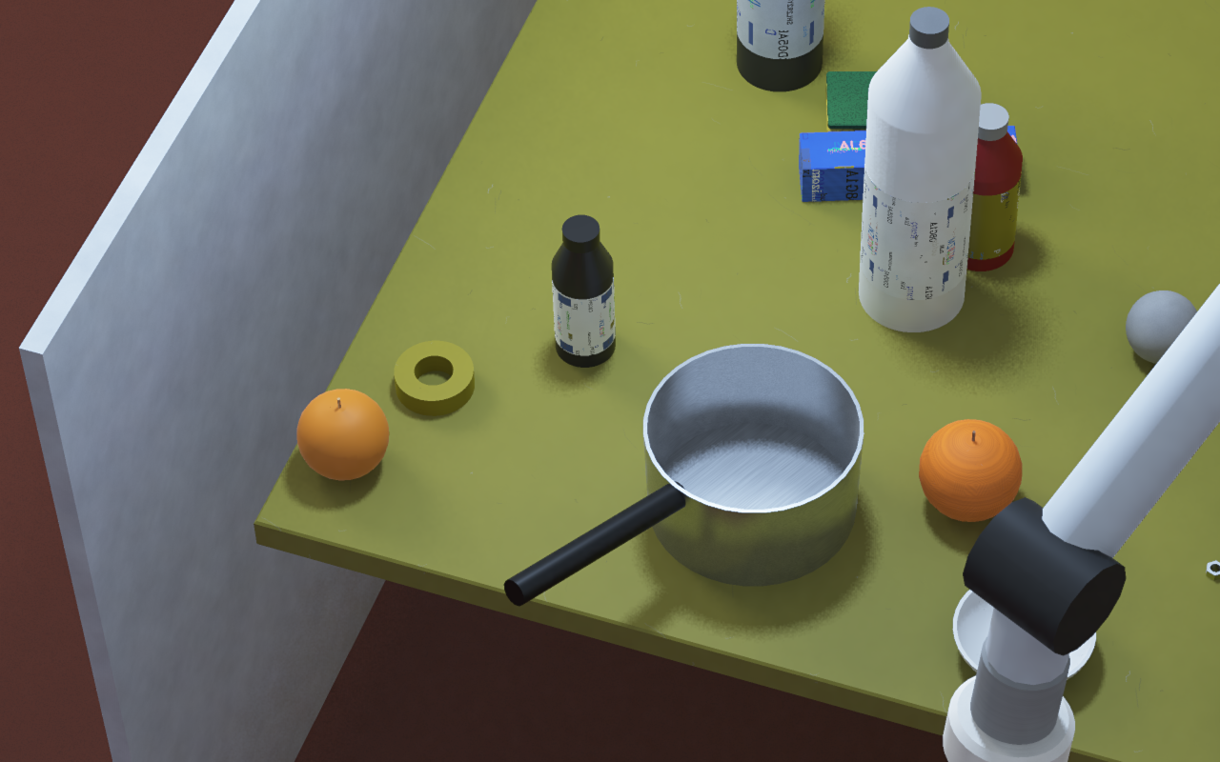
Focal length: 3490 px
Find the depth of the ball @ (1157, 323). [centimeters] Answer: 281
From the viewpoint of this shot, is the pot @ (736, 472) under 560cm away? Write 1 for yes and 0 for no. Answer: 1
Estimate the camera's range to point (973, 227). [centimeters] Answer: 288
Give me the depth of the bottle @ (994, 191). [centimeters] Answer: 285
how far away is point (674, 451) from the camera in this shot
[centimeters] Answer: 279
